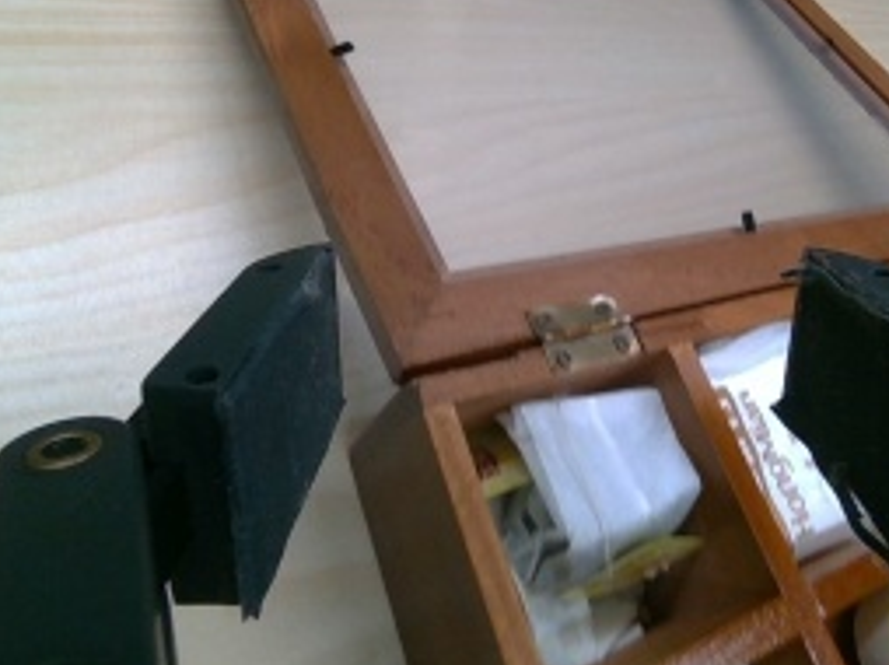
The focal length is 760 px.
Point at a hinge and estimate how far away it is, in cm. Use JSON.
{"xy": [582, 330], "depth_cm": 16.8}
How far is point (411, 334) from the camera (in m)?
0.153
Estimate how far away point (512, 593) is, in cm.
13.2
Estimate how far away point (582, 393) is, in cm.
16.8
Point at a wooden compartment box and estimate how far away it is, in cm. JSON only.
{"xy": [600, 124], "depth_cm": 28.2}
